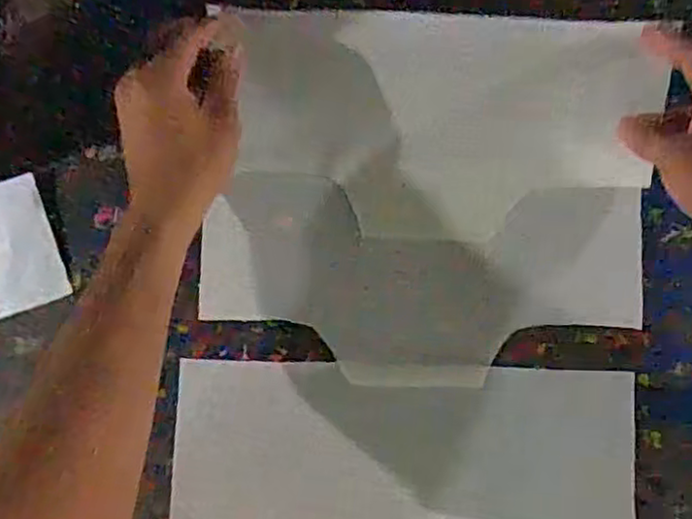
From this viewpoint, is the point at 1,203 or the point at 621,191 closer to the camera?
the point at 621,191

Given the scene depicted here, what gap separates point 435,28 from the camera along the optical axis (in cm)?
49.5

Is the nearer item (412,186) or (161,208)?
(161,208)

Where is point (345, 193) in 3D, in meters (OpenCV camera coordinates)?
(0.000, -0.050, 0.520)

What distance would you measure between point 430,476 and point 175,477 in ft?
0.608

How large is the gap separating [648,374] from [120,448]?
355 millimetres

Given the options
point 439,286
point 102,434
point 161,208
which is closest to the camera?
point 102,434

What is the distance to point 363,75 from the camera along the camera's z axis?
50.8cm

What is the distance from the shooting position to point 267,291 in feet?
1.705

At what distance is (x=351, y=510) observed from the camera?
49.8cm

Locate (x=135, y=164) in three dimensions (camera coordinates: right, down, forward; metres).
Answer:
(-0.139, -0.063, 0.470)

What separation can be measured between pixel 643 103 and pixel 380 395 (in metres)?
0.281

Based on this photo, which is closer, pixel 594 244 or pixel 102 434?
pixel 102 434

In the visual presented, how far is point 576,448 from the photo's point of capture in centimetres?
47.9

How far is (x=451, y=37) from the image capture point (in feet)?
1.622

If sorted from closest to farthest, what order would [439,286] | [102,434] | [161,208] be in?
[102,434]
[161,208]
[439,286]

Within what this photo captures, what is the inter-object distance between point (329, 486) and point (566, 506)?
17.2 centimetres

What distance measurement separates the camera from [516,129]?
1.607 feet

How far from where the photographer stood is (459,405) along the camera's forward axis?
0.497 metres

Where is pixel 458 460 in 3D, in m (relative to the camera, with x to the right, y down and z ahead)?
(0.082, 0.147, 0.492)

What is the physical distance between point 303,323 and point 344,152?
13.2cm

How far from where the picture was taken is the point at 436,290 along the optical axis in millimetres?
512

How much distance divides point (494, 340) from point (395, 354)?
7.5 centimetres
